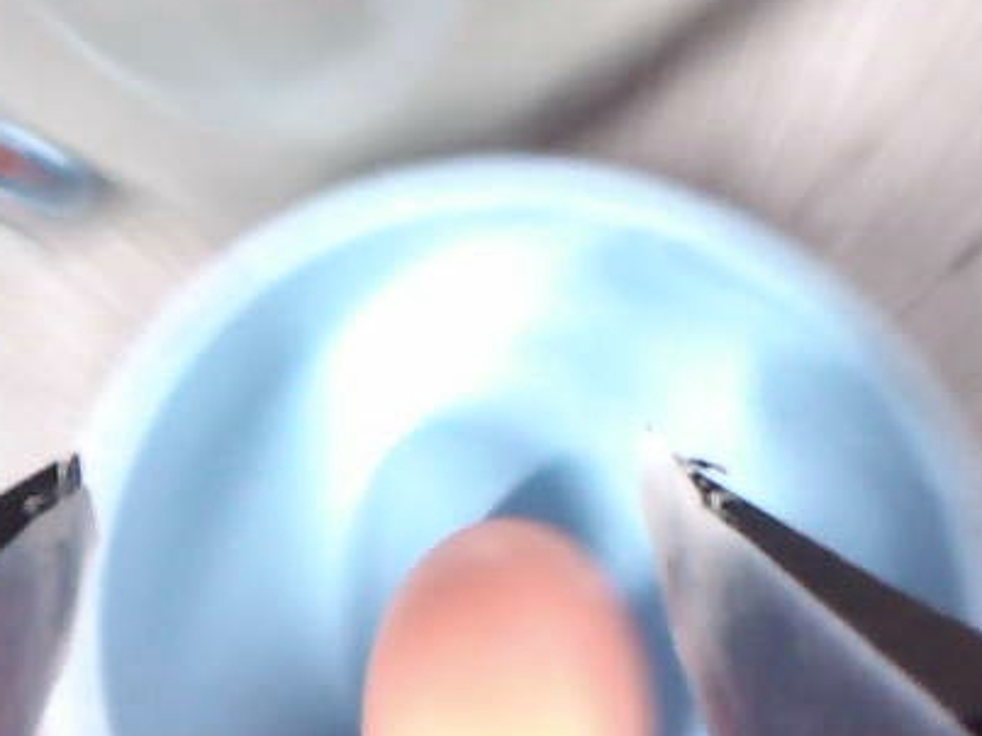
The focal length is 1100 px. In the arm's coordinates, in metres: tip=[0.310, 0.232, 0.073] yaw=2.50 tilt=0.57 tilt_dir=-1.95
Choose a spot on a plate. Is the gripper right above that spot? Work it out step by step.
Plate: pixel (308, 422)
Spot straight below the gripper: (420, 482)
Offset right in the image ≈ -0.017 m
Offset up in the image ≈ 0.009 m
Image right, in the arm's axes = (cos(yaw), sin(yaw)) = (cos(2.50), sin(2.50)) = (-0.801, 0.598)
Image up, in the arm's axes = (-sin(yaw), cos(yaw)) = (-0.598, -0.801)
Move = offset right × image right + offset up × image up = -0.017 × (-0.801, 0.598) + 0.009 × (-0.598, -0.801) = (0.008, -0.017) m
New position = tip + move = (0.310, 0.232) + (0.008, -0.017) = (0.318, 0.215) m
Length of the move = √(0.008² + (-0.017)²) = 0.019 m
Lined up (within 0.02 m)? 0.019 < 0.02, so yes
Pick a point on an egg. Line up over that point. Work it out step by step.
Egg: pixel (517, 678)
Spot straight below the gripper: (420, 482)
Offset right in the image ≈ 0.016 m
Offset up in the image ≈ -0.027 m
Image right, in the arm's axes = (cos(yaw), sin(yaw)) = (cos(2.50), sin(2.50)) = (-0.801, 0.598)
Image up, in the arm's axes = (-sin(yaw), cos(yaw)) = (-0.598, -0.801)
Move = offset right × image right + offset up × image up = 0.016 × (-0.801, 0.598) + (-0.027) × (-0.598, -0.801) = (0.003, 0.031) m
New position = tip + move = (0.310, 0.232) + (0.003, 0.031) = (0.313, 0.263) m
Length of the move = √(0.003² + 0.031²) = 0.031 m
Lined up before the move (within 0.02 m)? 0.031 ≥ 0.02, so no
